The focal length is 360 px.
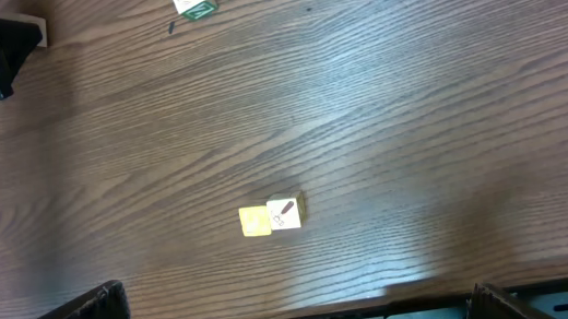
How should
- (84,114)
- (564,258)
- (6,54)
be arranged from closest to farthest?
(564,258) → (6,54) → (84,114)

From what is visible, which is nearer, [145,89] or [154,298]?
[145,89]

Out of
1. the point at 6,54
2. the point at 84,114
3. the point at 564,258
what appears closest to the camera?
the point at 564,258

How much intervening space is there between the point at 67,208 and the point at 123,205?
8.3 centimetres

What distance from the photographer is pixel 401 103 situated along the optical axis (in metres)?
0.33

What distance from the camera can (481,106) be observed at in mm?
311

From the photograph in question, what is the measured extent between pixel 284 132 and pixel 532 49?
0.23 meters

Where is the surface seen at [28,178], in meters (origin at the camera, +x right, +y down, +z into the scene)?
(-0.321, 0.024, 0.454)

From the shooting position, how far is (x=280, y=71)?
353 mm

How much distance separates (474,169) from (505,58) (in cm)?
10.0

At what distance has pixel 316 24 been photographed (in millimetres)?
338

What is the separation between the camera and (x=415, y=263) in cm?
34.8

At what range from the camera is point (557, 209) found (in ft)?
1.01

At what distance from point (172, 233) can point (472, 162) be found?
0.33 m

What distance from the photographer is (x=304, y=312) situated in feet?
1.27

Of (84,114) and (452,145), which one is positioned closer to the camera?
(452,145)

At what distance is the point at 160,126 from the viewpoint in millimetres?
396

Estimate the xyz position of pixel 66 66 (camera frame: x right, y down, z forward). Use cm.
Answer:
(-24.8, -10.6, 41.4)

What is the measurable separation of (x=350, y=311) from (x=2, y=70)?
0.40 m

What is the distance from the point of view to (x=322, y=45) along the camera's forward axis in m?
0.34

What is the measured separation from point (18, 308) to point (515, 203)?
2.074ft

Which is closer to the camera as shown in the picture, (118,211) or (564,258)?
(564,258)

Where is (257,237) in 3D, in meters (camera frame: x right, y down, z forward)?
(-0.029, 0.086, 0.387)
